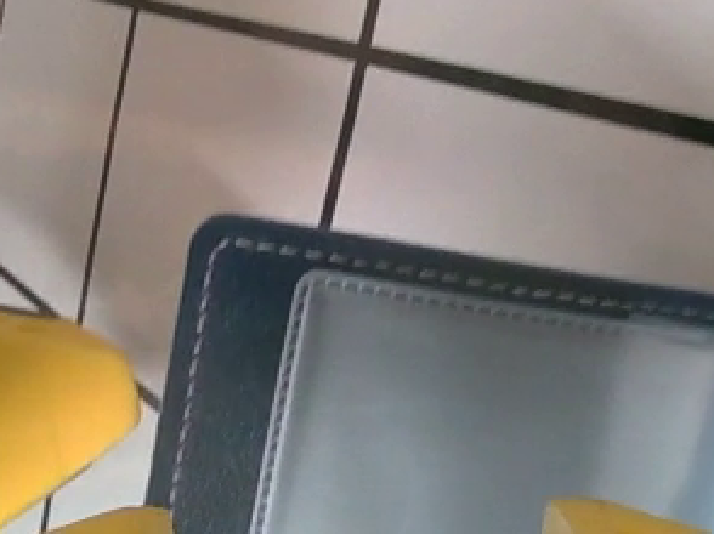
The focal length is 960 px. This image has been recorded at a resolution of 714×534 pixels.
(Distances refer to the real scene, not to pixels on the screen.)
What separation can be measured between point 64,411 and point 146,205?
3.21 inches

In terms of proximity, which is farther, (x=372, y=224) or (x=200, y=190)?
(x=200, y=190)

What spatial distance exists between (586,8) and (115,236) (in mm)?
161

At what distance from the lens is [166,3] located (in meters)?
0.25

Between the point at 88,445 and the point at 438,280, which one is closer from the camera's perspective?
the point at 438,280

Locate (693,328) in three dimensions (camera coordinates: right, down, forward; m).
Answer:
(0.044, 0.008, 0.127)

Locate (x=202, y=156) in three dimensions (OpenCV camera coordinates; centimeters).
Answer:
(-3.9, -2.8, 23.9)

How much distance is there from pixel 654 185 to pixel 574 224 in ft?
0.05

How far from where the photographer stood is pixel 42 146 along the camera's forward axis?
311 mm

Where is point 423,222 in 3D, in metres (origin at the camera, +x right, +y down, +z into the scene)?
(0.013, -0.009, 0.183)

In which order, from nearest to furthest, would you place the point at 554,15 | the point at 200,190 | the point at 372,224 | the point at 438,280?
1. the point at 438,280
2. the point at 554,15
3. the point at 372,224
4. the point at 200,190

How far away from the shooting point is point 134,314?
262mm

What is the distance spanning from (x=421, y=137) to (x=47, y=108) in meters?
0.17

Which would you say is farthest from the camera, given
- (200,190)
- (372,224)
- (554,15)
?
(200,190)

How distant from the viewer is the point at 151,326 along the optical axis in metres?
0.26

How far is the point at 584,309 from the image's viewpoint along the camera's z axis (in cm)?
11.8

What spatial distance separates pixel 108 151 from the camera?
0.28m

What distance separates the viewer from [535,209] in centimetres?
16.3

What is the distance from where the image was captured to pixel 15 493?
0.20m

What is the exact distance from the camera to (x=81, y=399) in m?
0.19

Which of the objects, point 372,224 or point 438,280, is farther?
point 372,224

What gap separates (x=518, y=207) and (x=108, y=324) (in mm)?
149

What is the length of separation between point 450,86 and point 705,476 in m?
0.08
